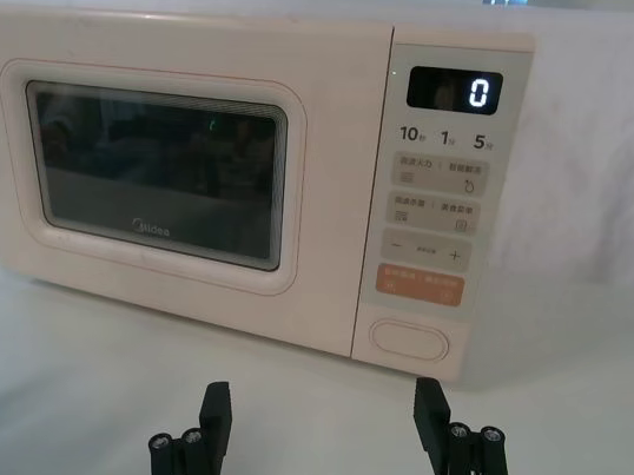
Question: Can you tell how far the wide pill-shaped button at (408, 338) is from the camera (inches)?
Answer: 13.4in

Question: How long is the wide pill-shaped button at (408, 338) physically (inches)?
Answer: 2.2in

